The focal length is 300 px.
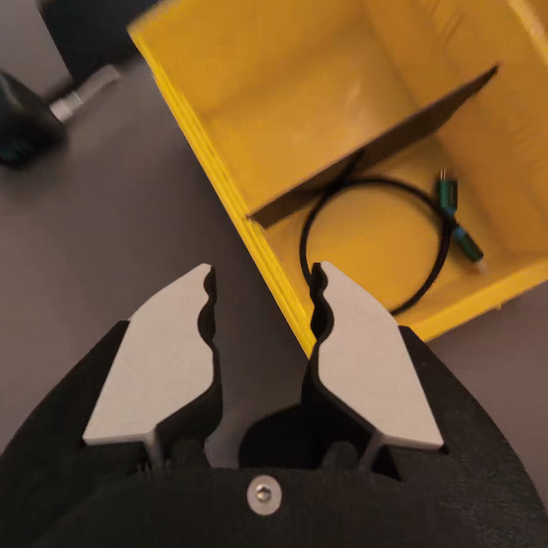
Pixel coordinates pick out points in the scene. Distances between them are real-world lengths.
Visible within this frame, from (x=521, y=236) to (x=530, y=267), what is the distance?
0.129ft

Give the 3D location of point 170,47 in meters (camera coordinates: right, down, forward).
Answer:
(-0.078, -0.168, 0.228)

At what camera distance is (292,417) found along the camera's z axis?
27.9 centimetres

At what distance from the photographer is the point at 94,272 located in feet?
1.034

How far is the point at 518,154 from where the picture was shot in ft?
0.745

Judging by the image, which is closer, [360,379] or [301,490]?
[301,490]

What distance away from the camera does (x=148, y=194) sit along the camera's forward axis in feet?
1.024

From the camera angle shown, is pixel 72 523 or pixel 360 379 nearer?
pixel 72 523

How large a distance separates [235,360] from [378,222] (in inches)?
7.71

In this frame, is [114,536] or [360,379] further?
[360,379]

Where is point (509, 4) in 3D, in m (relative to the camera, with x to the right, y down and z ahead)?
(0.140, -0.160, 0.188)

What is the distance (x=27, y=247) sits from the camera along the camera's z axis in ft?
1.059

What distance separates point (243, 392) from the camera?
29.5 centimetres

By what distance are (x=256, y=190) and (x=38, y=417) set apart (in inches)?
10.52

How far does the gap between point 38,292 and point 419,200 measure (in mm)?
408

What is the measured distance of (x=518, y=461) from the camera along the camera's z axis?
0.191 ft

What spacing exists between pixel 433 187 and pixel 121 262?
12.59 inches

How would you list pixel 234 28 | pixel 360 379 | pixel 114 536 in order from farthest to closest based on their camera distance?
pixel 234 28 → pixel 360 379 → pixel 114 536

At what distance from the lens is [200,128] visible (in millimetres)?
251

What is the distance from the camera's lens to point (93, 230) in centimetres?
31.6

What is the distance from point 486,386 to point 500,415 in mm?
28

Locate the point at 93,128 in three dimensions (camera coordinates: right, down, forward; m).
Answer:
(-0.193, -0.155, 0.320)

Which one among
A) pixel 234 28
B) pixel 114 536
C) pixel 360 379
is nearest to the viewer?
pixel 114 536
